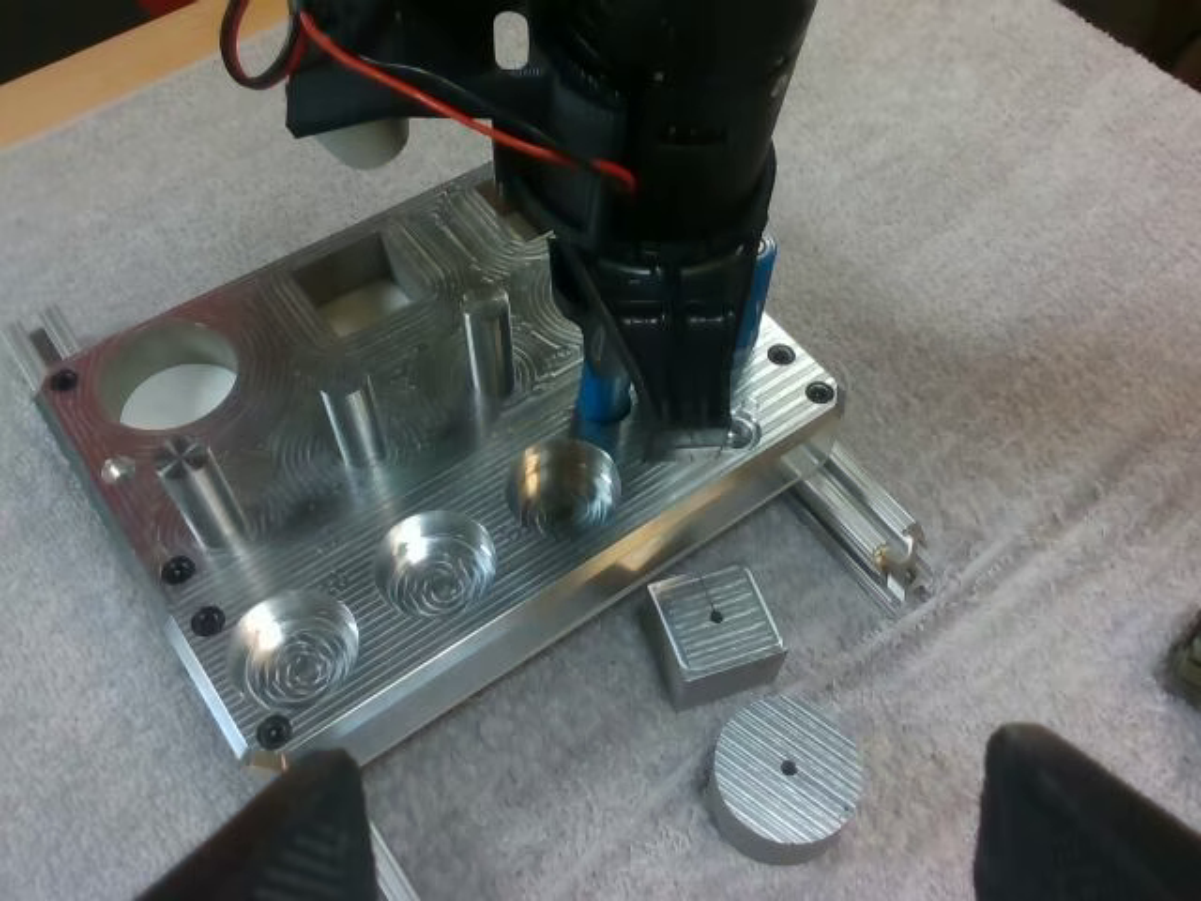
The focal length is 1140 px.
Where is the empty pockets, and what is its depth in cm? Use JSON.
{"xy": [441, 562], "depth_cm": 38.5}
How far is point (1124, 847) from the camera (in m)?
0.08
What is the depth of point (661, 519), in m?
0.40
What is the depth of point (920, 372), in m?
0.51
